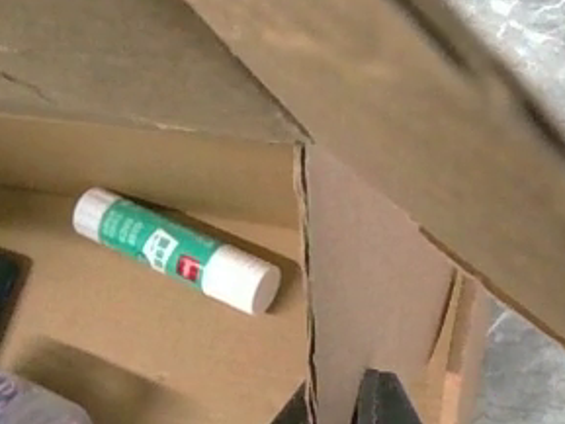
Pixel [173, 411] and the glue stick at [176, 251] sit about 5.9 cm from each other.
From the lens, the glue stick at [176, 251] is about 31.2 cm away.
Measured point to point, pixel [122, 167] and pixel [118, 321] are 6.2 cm apart.
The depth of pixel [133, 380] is 32.1 cm.
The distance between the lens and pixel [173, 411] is 31.2 cm.
